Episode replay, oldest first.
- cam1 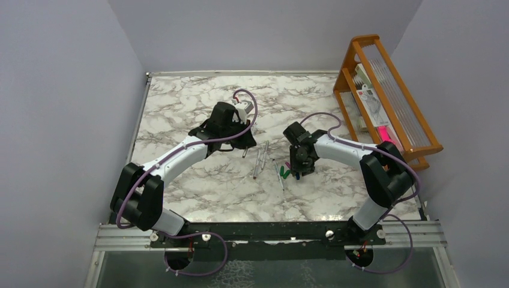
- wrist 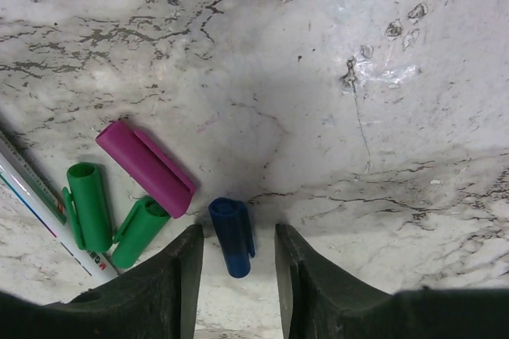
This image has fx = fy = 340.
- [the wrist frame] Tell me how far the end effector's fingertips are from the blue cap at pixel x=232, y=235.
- Roughly 0.5 inches.
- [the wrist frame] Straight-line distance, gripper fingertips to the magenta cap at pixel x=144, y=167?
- The fingertips are 2.0 inches from the magenta cap at pixel x=144, y=167.
